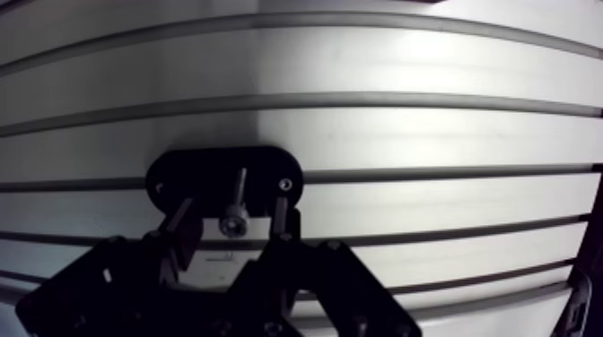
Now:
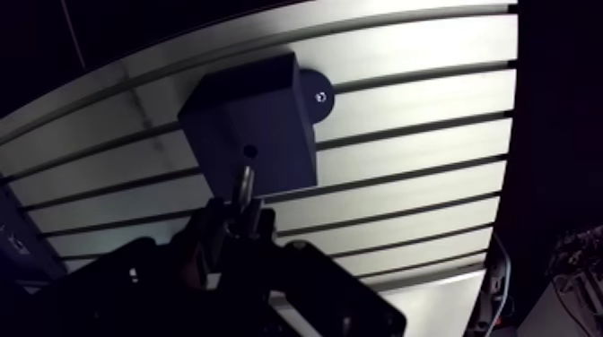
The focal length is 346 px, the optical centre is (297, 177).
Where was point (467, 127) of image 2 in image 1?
[582, 58]
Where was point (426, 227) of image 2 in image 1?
[530, 203]
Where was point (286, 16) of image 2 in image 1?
out of view
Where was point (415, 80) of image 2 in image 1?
out of view
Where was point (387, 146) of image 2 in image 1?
[510, 52]
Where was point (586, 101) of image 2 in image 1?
hidden
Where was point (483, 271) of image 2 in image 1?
[568, 291]
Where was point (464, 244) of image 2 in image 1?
[557, 245]
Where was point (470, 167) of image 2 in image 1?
[582, 117]
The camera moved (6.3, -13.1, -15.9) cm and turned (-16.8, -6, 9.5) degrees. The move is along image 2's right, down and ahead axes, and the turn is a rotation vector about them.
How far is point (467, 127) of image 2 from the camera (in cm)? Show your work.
In image 1: (582, 58)
Lens distortion: too large to triangulate
Depth ≈ 28.4 cm
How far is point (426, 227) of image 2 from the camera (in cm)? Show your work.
In image 1: (530, 203)
Lens distortion: too large to triangulate
Depth ≈ 36.2 cm
